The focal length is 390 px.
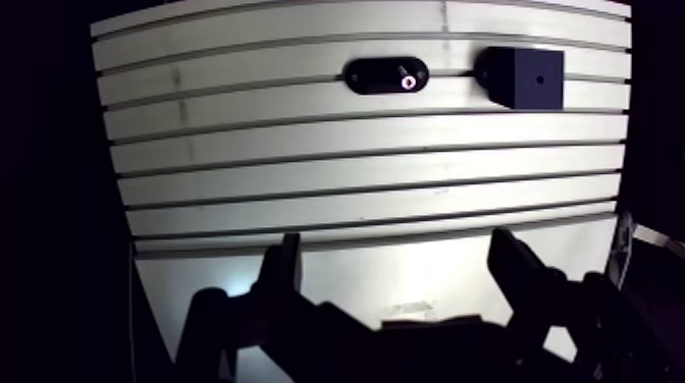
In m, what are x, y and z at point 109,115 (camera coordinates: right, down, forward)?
(-0.302, -0.111, 0.474)

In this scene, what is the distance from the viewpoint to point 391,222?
1.780ft

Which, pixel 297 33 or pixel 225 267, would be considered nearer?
pixel 297 33

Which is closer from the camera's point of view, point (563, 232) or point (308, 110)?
point (308, 110)

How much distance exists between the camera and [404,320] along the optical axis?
594 mm

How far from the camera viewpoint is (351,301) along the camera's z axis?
57.0 cm

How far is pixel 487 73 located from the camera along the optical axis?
1.497 ft

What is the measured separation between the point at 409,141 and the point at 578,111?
0.907ft

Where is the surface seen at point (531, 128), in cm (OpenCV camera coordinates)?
(28.9, -9.5, 49.5)

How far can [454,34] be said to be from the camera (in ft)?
1.493

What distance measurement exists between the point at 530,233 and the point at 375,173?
10.31 inches

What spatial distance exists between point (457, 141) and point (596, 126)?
24.5 cm

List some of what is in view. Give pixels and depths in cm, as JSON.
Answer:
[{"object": "dark blue cube", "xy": [524, 77], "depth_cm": 40.1}, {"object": "small black oval holder", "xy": [385, 75], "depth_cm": 45.4}, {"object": "slotted aluminium table", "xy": [357, 194], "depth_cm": 52.5}]

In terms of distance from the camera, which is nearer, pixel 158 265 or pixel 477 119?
pixel 477 119

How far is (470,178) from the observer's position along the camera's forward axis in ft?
1.715

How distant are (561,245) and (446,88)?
1.075ft

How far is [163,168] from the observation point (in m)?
0.508

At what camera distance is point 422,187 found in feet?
1.723
